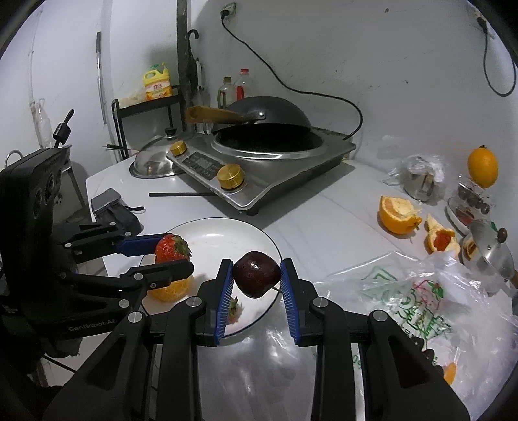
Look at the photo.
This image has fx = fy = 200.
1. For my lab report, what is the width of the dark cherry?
Roughly 2.7 cm
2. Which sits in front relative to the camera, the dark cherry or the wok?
The dark cherry
